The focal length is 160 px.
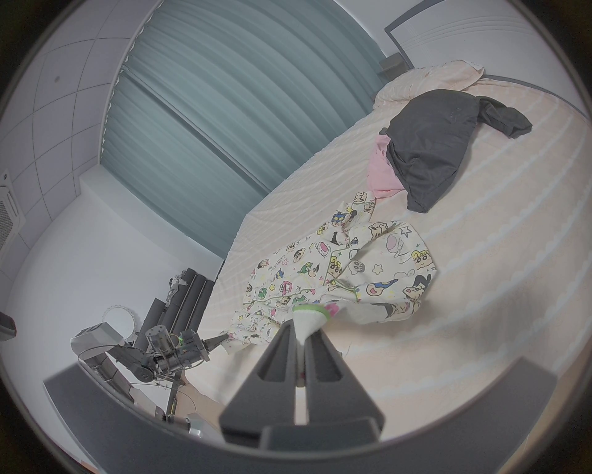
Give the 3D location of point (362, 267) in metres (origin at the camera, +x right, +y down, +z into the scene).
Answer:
(0.144, 0.063, 0.323)

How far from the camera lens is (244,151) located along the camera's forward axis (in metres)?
1.42

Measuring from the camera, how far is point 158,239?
1915 mm

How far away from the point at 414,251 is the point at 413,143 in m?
0.25

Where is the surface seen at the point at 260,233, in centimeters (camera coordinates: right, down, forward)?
(-20.5, -2.5, 93.0)

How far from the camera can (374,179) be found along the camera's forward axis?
395mm

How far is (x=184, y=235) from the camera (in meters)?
2.26

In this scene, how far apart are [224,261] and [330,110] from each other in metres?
2.67

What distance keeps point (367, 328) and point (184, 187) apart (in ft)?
7.35

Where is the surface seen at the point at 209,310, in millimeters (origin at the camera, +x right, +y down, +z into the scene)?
(-503, 431, 819)

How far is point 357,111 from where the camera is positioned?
1104 mm

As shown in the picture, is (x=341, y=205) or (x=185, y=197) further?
(x=185, y=197)

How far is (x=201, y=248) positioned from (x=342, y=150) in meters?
2.51

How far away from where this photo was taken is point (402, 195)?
1.127ft

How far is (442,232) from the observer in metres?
0.23

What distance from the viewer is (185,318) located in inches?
69.00

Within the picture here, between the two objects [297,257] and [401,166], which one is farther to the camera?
[297,257]

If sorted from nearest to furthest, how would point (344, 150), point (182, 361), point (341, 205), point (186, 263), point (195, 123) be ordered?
point (182, 361), point (341, 205), point (344, 150), point (195, 123), point (186, 263)

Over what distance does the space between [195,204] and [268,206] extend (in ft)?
4.42

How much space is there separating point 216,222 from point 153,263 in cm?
129.3

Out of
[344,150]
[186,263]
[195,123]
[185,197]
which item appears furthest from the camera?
[186,263]

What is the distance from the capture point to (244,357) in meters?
0.39

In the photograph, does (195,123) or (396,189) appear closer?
(396,189)
